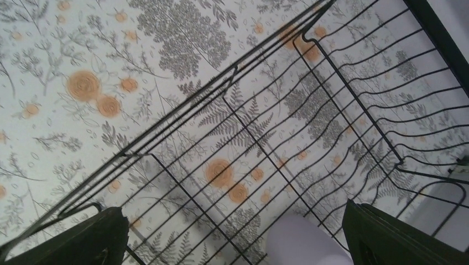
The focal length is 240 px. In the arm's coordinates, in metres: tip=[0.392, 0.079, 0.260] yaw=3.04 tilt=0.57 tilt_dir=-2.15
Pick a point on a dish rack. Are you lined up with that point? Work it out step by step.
Dish rack: pixel (350, 128)
Where the gripper would land: (193, 168)
Error right in the image ≈ 0.256 m
Error up in the image ≈ 0.059 m
Image right, in the arm's axes = (cos(yaw), sin(yaw)) = (cos(3.04), sin(3.04)) = (-0.995, 0.101)
Image up, in the arm's axes = (-sin(yaw), cos(yaw)) = (-0.101, -0.995)
Move = error right × image right + error up × image up = 0.256 × (-0.995, 0.101) + 0.059 × (-0.101, -0.995) = (-0.261, -0.033) m
Goal = tip + move = (0.392, 0.079) + (-0.261, -0.033) = (0.131, 0.046) m
Distance to move = √((-0.261)² + (-0.033)²) = 0.263 m
Lined up (within 0.02 m)? 0.263 ≥ 0.02, so no
